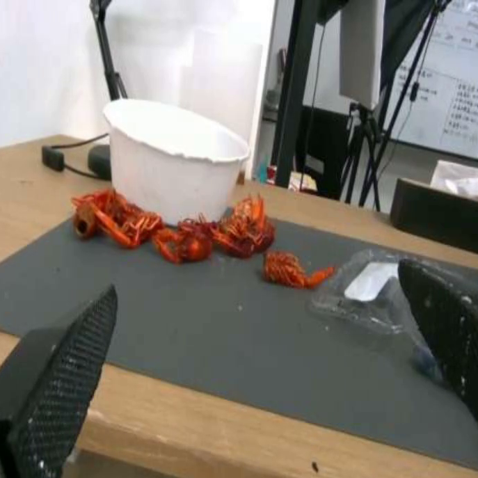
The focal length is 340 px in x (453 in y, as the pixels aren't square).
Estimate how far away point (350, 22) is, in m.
1.350
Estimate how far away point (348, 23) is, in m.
1.379
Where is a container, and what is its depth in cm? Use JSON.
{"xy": [177, 161], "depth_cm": 43.9}
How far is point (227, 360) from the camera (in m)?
0.289
